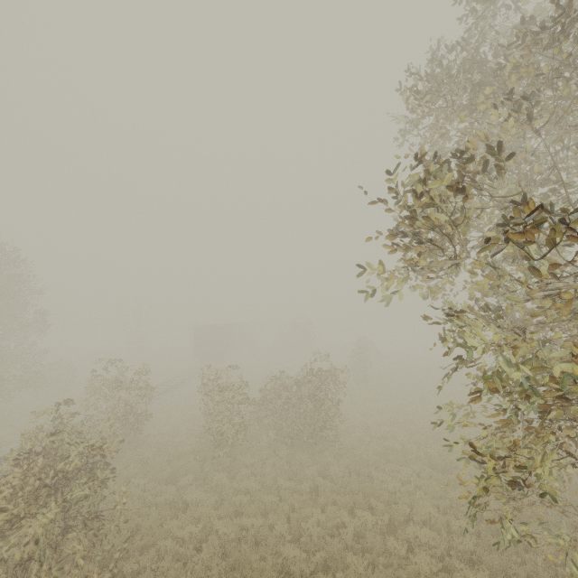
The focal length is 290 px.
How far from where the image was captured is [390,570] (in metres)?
7.38

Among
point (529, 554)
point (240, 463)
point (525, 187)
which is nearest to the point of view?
point (525, 187)

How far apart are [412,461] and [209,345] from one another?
90.1 ft

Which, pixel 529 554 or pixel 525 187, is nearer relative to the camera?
pixel 525 187

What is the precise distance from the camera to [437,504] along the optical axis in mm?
9992

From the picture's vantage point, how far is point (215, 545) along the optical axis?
783 centimetres

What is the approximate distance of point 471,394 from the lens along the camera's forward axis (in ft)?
11.1

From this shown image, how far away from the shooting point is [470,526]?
30.1 ft

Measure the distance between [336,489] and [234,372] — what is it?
923 inches

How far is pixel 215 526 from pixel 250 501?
1975 millimetres

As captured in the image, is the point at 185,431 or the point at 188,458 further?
the point at 185,431

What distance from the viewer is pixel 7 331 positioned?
20953mm

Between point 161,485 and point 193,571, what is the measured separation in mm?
4843

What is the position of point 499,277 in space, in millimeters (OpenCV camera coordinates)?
(2728, -146, 3738)

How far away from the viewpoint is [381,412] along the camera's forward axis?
64.6 feet

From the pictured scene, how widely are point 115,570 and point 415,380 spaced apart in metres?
26.1

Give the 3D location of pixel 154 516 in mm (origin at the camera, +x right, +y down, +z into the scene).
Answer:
(-4173, 7067, 8992)

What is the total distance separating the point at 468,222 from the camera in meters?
4.85

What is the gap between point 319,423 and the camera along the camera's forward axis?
1372cm

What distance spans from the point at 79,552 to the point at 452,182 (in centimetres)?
997

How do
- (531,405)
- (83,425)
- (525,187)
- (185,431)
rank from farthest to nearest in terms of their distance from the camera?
1. (185,431)
2. (83,425)
3. (525,187)
4. (531,405)

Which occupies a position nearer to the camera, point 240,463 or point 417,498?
point 417,498
